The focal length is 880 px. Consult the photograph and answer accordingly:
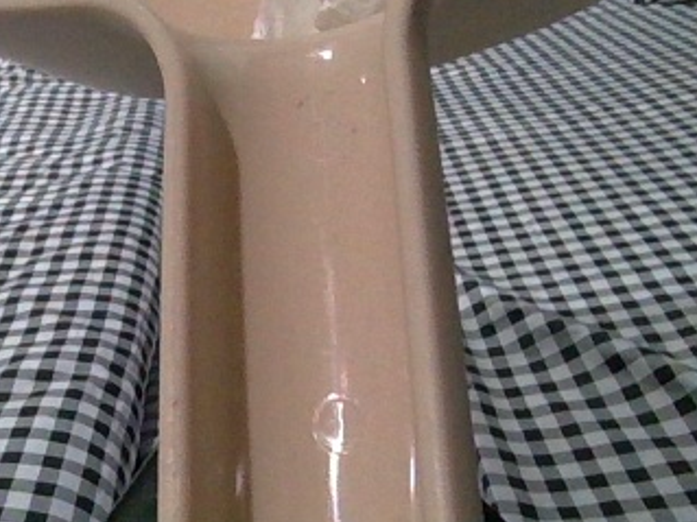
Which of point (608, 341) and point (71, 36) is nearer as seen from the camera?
point (71, 36)

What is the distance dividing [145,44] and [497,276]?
58.3 centimetres

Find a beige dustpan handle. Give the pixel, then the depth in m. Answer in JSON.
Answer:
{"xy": [320, 387], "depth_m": 0.093}

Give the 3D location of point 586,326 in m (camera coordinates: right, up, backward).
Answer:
(0.147, -0.042, -0.574)

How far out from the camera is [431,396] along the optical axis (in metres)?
0.080

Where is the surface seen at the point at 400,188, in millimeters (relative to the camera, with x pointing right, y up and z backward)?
(5, 7, -91)

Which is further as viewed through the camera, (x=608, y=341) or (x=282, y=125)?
(x=608, y=341)

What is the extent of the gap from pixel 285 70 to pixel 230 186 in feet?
0.058

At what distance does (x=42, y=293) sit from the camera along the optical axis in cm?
59.5

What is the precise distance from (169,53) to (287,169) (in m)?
0.019

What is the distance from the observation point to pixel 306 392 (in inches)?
3.65

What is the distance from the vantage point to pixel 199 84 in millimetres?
103

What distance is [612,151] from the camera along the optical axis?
2.770ft

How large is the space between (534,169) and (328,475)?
0.774 m

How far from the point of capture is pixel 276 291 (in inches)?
3.88

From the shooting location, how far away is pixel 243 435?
0.090 m

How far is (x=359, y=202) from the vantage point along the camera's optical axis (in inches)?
3.91

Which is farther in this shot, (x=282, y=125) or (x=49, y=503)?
(x=49, y=503)
